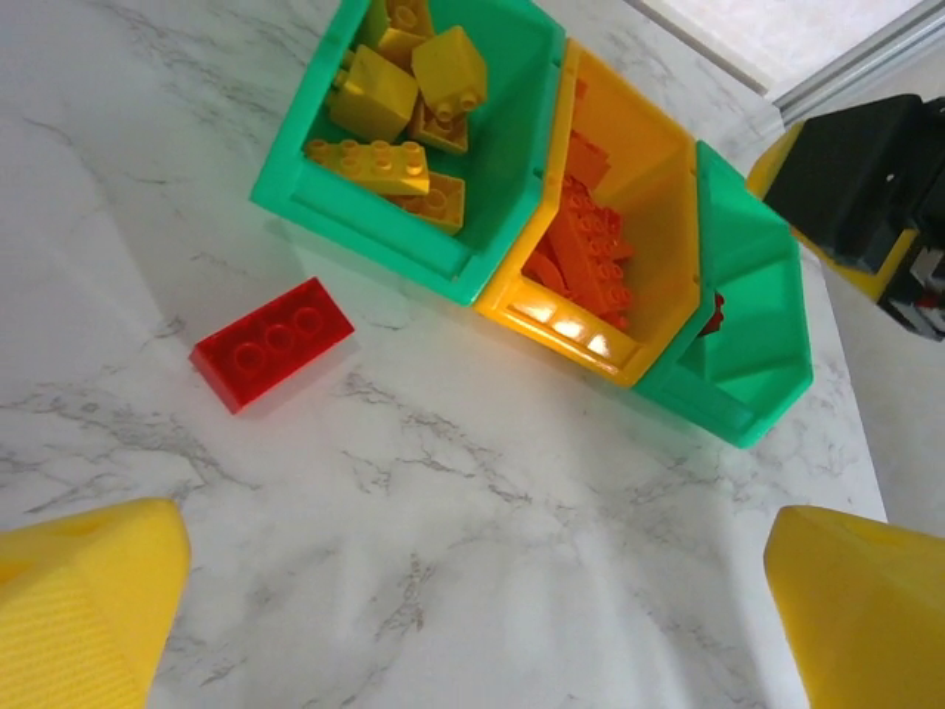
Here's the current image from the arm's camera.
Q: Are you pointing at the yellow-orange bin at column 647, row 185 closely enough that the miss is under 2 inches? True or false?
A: False
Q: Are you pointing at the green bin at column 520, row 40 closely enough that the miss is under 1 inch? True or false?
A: False
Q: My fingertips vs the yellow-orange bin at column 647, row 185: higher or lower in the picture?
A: Lower
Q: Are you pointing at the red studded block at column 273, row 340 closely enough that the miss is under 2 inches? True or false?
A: False
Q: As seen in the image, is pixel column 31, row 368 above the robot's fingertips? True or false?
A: True
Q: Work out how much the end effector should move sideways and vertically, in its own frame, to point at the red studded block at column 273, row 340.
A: Left: 3.5 inches; down: 1.8 inches
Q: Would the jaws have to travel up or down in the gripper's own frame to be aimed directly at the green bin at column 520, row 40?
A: Up
